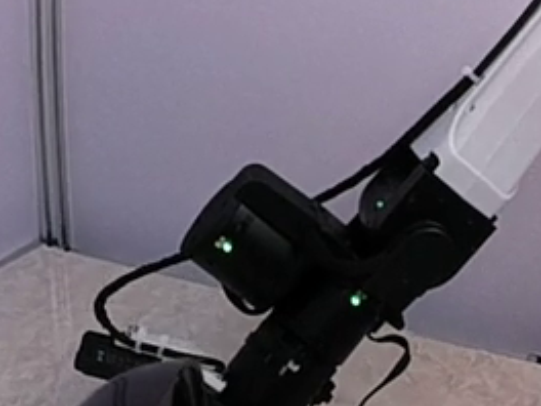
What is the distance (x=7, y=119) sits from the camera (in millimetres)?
866

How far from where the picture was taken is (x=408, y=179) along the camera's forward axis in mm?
404

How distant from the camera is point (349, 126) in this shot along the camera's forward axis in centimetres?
77.7

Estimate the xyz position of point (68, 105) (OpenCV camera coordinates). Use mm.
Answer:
(-263, -130, 919)

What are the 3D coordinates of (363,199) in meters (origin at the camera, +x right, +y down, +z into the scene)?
(0.055, -0.002, 0.424)

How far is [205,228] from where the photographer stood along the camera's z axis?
1.365 ft

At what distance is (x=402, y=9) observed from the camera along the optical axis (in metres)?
0.718

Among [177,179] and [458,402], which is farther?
[177,179]

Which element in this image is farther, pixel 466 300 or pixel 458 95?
pixel 466 300

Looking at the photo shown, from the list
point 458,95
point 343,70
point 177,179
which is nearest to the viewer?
point 458,95

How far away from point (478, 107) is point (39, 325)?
509 millimetres

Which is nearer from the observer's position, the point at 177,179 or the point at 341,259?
the point at 341,259

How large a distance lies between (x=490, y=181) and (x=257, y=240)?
137 millimetres

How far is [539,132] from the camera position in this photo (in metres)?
0.388

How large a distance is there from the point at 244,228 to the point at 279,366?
3.43 inches

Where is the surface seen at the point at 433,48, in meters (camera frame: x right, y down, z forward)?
(0.165, -0.160, 0.717)

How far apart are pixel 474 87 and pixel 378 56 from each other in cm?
36.0

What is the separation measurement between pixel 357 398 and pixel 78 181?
513 millimetres

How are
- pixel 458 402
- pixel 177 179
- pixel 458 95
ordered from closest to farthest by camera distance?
pixel 458 95 → pixel 458 402 → pixel 177 179

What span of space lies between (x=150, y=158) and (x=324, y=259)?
51.6cm

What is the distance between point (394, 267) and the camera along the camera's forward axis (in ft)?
1.345

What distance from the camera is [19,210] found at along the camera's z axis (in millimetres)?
914

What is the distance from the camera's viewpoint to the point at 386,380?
0.639 metres
